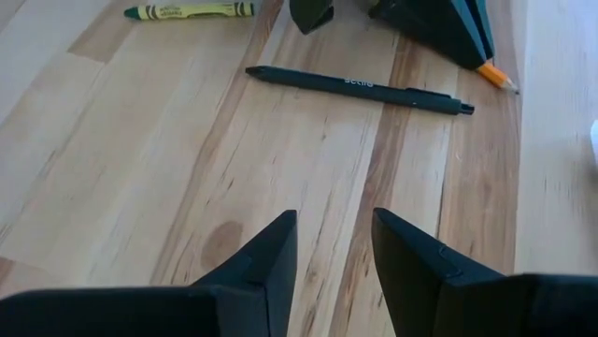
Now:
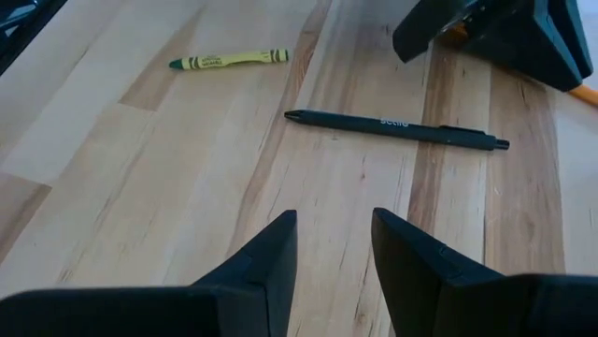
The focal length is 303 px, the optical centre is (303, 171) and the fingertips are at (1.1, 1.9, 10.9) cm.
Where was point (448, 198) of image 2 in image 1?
[409, 162]
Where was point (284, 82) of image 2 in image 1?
[248, 38]
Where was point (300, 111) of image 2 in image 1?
[262, 67]
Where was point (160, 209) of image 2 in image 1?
[109, 164]
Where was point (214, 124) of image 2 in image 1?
[171, 79]
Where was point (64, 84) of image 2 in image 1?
[3, 28]
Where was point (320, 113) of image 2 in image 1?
[283, 71]
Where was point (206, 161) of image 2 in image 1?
[161, 116]
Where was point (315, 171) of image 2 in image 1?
[275, 129]
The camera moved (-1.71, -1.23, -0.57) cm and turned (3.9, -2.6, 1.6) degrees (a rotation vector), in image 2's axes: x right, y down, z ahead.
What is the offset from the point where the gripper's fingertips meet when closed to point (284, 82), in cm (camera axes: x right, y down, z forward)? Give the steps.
Same point in image 1: (248, 38)
Lens distortion: small
Corrected for the turn = (248, 38) rotated by (-3.9, 2.6, -1.6) degrees = (260, 64)
Shift in x = 260 - 284 = -24 px
Pixels from centre = 260 - 303 = -43 px
Depth = (focal length * move right - pixels from centre * move ahead) / shift = (303 * (-1.71) - (-43) * (-0.57)) / (-24) = (-518.13 - 24.51) / (-24) = -542.64 / (-24) = 22.6 cm
Right of the camera = (x - centre x) * depth / focal length = (284 - 303) * 22.6 / 303 = -1.4 cm
Down from the camera = (y - centre y) * depth / focal length = (82 - 171) * 22.6 / 303 = -6.6 cm
Offset = (right, down, depth) - fingertips = (-1.4, -6.6, 22.6) - (1.1, 1.9, 10.9) = (-2.5, -8.5, 11.7) cm
Between the fingers? no
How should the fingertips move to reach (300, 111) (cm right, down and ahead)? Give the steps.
Same point in image 1: (262, 67)
Lens distortion: small
Corrected for the turn = (262, 67) rotated by (-3.9, 2.6, -1.6) degrees = (274, 91)
Shift in x = 274 - 300 = -26 px
Pixels from centre = 274 - 303 = -29 px
Depth = (focal length * move right - pixels from centre * move ahead) / shift = (303 * (-1.71) - (-29) * (-0.57)) / (-26) = (-518.13 - 16.53) / (-26) = -534.66 / (-26) = 20.6 cm
Right of the camera = (x - centre x) * depth / focal length = (300 - 303) * 20.6 / 303 = -0.2 cm
Down from the camera = (y - centre y) * depth / focal length = (111 - 171) * 20.6 / 303 = -4.1 cm
Offset = (right, down, depth) - fingertips = (-0.2, -4.1, 20.6) - (1.1, 1.9, 10.9) = (-1.3, -6.0, 9.7) cm
Between the fingers? no
